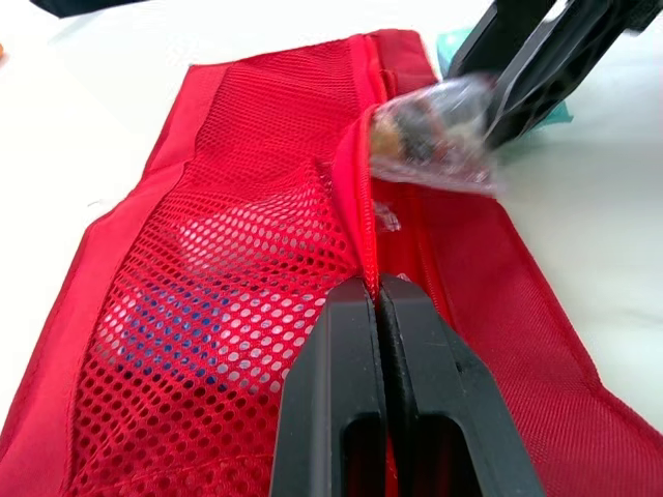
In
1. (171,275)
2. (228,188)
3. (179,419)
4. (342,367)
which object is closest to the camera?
(342,367)

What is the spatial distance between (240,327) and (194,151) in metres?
0.13

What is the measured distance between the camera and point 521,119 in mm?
156

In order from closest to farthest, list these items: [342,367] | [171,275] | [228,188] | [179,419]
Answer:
[342,367] → [179,419] → [171,275] → [228,188]

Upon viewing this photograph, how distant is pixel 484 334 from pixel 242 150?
14.0 centimetres

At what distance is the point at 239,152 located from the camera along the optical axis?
20.0 cm

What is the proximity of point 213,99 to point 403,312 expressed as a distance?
0.675 feet

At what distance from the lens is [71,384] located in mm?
117

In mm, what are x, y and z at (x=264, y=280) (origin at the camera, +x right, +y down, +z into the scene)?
(-20, 9, 120)

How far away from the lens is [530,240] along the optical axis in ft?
0.48

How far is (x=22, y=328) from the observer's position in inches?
5.97

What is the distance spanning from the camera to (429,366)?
0.06 m

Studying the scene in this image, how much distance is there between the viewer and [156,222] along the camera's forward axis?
0.17 m

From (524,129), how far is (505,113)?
1.8 centimetres

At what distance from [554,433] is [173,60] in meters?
0.38

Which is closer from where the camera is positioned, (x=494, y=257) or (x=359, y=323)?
(x=359, y=323)

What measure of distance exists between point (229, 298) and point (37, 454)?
65 millimetres

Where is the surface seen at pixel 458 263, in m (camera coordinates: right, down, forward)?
(0.044, 0.005, 0.142)

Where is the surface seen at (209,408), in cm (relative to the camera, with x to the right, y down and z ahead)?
(-3.0, 3.8, 9.7)

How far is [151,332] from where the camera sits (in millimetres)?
118

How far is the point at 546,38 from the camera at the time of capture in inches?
5.33

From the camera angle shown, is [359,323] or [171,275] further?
[171,275]

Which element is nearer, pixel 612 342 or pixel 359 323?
pixel 359 323
